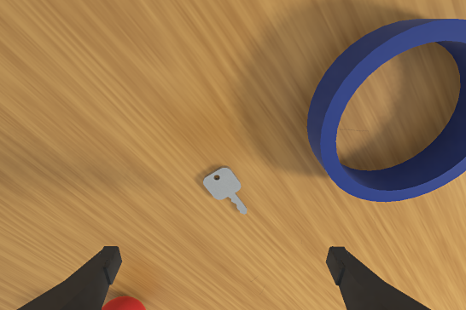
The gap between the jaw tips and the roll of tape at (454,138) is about 14.5 centimetres.
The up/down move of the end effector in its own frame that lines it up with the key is 1.0 centimetres up.
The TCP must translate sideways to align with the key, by 0.1 centimetres right.
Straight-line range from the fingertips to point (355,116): 10.9 centimetres.
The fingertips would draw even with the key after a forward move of 5.2 centimetres.
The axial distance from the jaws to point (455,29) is 2.9 centimetres.
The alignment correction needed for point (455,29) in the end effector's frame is 9.6 centimetres right and 9.9 centimetres up.
